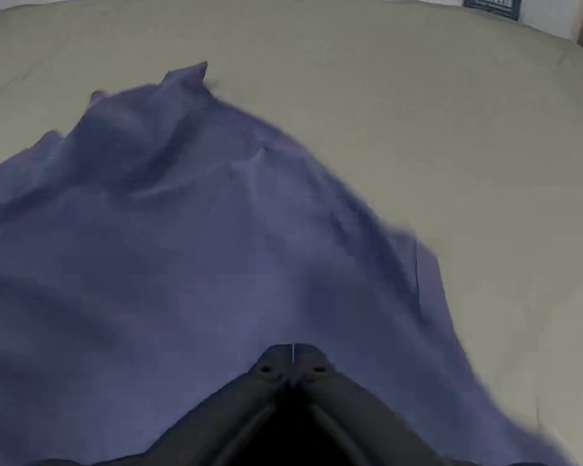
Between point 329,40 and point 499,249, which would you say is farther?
point 329,40

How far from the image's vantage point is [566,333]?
186 mm

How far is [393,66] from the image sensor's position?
0.412 meters

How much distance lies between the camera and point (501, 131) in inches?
12.73

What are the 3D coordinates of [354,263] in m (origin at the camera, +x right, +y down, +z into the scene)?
(0.038, 0.019, 0.207)

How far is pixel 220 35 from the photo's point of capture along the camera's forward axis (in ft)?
1.549

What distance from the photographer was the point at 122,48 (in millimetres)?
450

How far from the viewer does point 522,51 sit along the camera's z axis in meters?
0.507

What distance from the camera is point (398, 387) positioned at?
0.164 metres

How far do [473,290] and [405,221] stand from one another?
0.230 ft

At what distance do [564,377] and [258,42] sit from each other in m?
0.521

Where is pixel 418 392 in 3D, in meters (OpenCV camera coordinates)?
(0.065, 0.084, 0.162)

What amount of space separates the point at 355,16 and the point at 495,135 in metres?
0.409

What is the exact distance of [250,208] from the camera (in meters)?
0.228

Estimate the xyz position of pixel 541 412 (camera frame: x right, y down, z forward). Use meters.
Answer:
(0.149, 0.113, 0.158)

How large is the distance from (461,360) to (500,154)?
0.728ft

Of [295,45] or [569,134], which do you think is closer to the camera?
[569,134]

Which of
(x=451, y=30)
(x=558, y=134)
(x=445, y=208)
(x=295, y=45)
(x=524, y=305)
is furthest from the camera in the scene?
(x=451, y=30)

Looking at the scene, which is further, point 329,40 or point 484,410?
point 329,40

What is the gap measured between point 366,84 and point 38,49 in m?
0.604

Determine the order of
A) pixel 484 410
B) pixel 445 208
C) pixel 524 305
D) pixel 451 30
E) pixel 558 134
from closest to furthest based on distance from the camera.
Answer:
pixel 484 410, pixel 524 305, pixel 445 208, pixel 558 134, pixel 451 30

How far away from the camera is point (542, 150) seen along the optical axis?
30.4cm

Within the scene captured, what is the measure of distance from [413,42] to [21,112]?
586 millimetres
